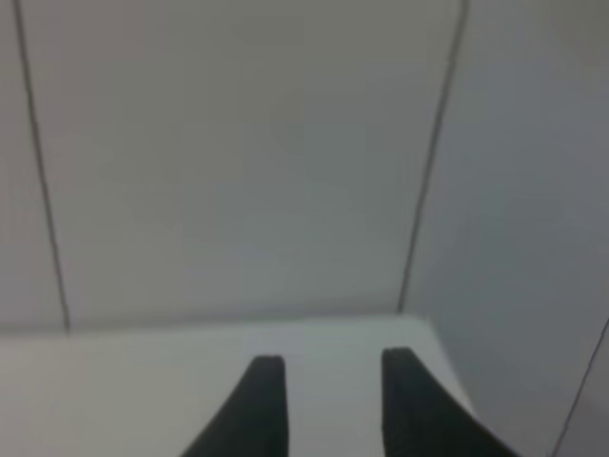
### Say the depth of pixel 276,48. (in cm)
I'd say 48.3 cm.

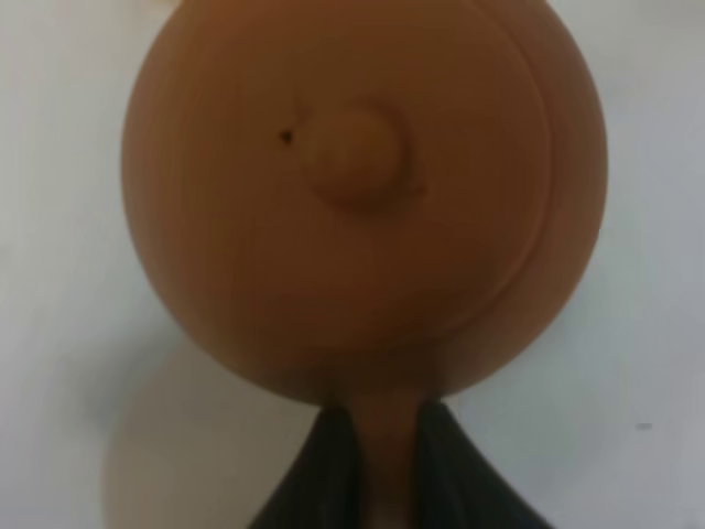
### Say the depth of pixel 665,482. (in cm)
I'd say 29.3 cm.

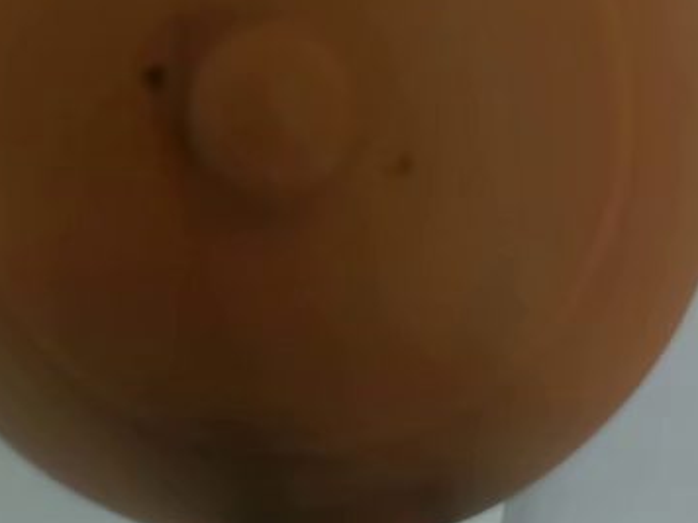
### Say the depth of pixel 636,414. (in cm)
I'd say 44.8 cm.

